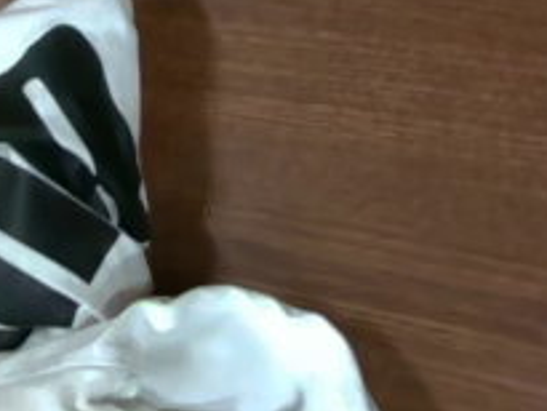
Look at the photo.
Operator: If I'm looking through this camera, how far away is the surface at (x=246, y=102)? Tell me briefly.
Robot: 32 centimetres or so.
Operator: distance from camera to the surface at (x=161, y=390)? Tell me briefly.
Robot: 28 centimetres.
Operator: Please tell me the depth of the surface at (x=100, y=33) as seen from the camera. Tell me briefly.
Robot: The surface at (x=100, y=33) sits about 28 centimetres away.
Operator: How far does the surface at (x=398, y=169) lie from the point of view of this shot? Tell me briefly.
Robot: It's roughly 31 centimetres from the lens.
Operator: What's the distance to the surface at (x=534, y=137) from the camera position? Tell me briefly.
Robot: Approximately 30 centimetres.
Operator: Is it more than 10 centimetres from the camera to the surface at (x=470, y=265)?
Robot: Yep
